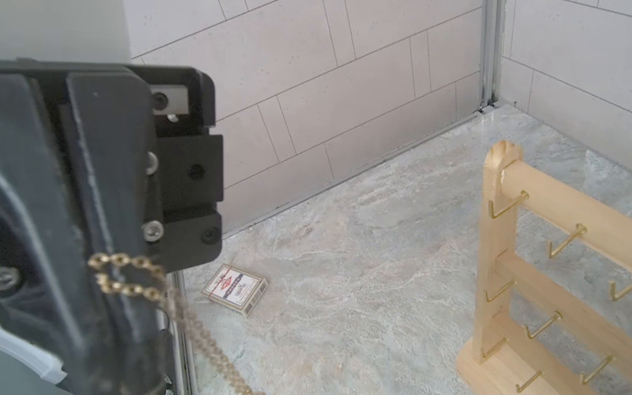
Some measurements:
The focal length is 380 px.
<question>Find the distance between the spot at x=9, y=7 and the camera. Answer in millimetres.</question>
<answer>The distance from the camera to the spot at x=9, y=7 is 114 mm.</answer>
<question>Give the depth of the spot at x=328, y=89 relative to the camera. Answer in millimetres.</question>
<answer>From where the picture was taken, the spot at x=328, y=89 is about 728 mm away.</answer>
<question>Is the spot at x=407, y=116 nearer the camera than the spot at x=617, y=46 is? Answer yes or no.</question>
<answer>No</answer>
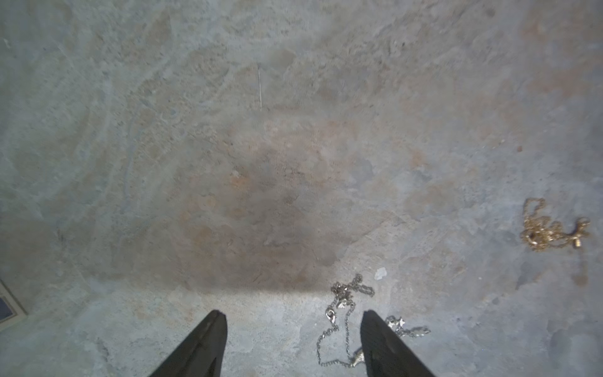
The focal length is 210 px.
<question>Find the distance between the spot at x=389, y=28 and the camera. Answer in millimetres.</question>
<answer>The distance from the camera to the spot at x=389, y=28 is 126 mm.</answer>
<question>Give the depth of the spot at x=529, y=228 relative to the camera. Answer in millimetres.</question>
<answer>From where the picture was taken, the spot at x=529, y=228 is about 135 mm away.</answer>
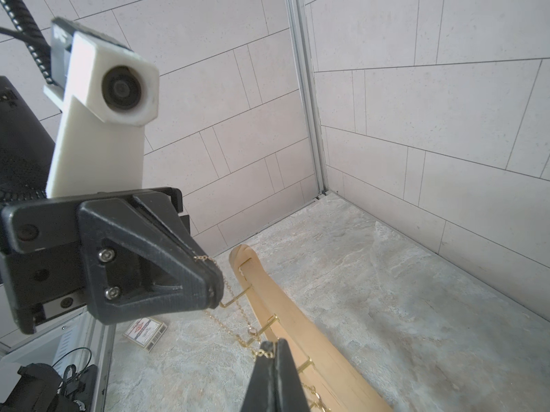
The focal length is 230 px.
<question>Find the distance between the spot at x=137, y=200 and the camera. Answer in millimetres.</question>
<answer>The distance from the camera to the spot at x=137, y=200 is 149 mm.</answer>
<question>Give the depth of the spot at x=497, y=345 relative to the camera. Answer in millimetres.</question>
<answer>From where the picture was taken, the spot at x=497, y=345 is about 346 mm away.</answer>
